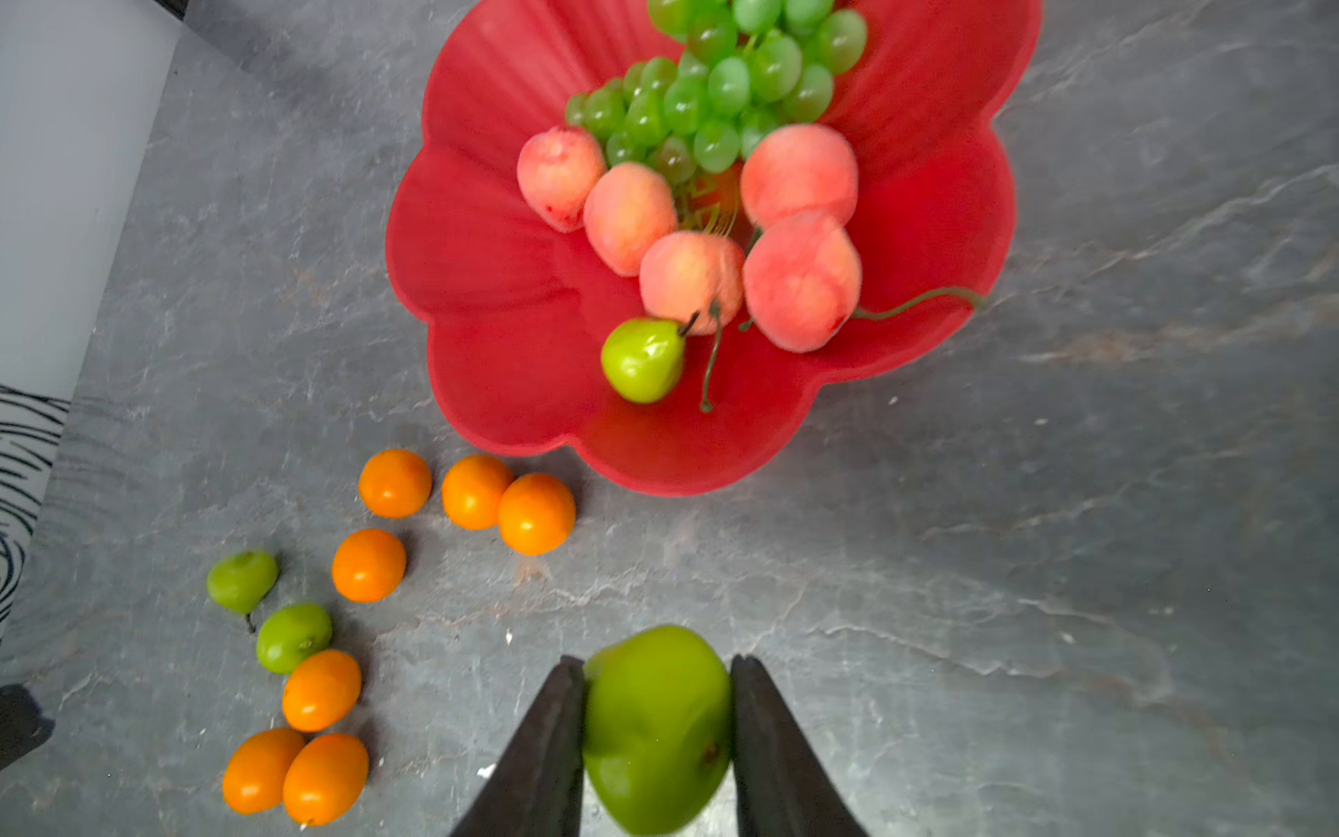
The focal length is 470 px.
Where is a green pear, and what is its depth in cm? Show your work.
Pixel: (656, 731)
Edges: (583, 728), (731, 733)
Span in the image = √((731 - 583)² + (733 - 728)²) = 148 px
Real span ≈ 2.6 cm
Depth = focal length × real span / span in the image = 470 × 2.6 / 148 = 8.3 cm
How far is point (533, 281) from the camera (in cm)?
23.7
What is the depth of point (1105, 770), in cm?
14.3
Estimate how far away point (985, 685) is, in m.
0.157
